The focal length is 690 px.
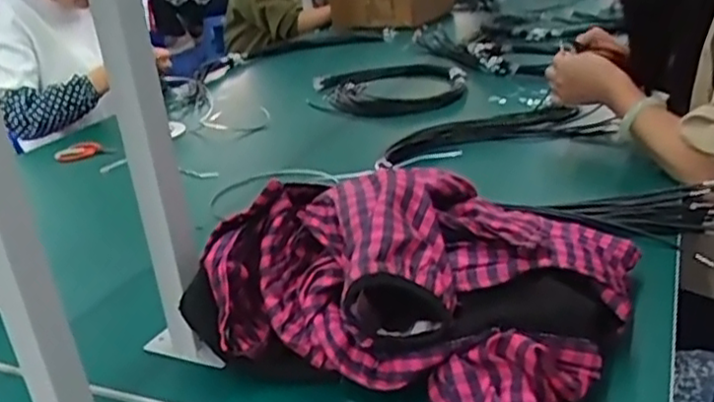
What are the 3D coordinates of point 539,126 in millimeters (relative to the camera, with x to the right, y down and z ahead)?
(301, -122, 1139)

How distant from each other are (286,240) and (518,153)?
0.616 metres

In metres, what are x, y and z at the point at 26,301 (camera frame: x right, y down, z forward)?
(-0.232, 0.070, 0.485)

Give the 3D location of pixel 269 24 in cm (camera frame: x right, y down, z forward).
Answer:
(-33.6, -68.2, 267.1)

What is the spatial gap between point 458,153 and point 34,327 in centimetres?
81.0

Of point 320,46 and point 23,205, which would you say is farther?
point 320,46

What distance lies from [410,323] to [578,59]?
27.42 inches

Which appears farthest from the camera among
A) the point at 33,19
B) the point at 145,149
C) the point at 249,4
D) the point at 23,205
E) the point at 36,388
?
the point at 249,4

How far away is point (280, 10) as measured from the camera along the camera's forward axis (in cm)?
267.9

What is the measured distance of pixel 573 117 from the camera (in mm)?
1111

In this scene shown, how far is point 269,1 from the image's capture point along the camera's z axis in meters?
2.641

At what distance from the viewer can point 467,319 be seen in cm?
55.6

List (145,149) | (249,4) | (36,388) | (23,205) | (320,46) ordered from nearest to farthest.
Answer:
(23,205) < (36,388) < (145,149) < (320,46) < (249,4)

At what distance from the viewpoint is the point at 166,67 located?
1.737 meters

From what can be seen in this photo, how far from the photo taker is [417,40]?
2.130 m

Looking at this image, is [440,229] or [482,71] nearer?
[440,229]

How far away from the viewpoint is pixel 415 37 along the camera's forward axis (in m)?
2.169

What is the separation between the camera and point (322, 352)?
0.581 metres

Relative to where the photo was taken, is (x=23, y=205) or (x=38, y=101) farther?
(x=38, y=101)

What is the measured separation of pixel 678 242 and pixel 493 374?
1.232 feet

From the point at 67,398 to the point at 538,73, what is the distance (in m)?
1.155

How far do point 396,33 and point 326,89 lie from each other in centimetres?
69.9

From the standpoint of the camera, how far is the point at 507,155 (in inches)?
46.72
